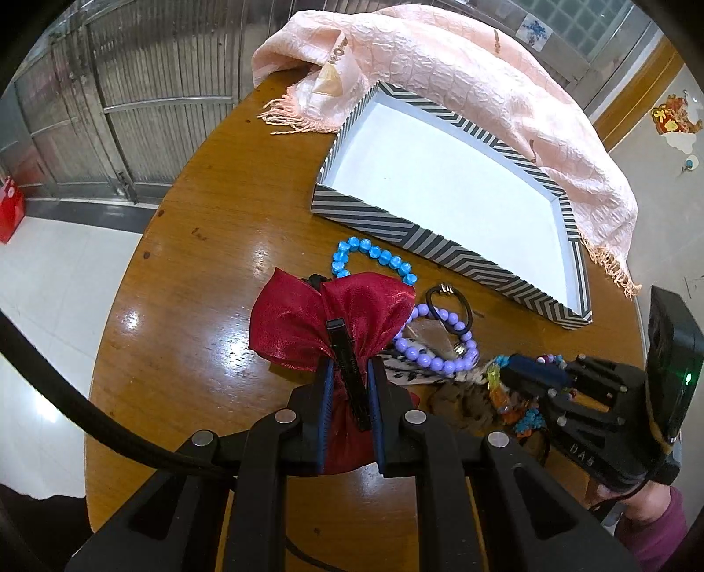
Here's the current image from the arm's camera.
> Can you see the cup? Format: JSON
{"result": false}
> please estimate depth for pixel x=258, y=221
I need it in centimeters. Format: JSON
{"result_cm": 20.1}
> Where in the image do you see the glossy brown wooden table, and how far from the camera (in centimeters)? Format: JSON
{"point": [185, 247], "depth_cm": 17.9}
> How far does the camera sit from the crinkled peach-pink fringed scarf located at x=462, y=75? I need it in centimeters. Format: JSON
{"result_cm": 23.9}
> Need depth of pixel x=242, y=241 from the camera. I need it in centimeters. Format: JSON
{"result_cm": 19.2}
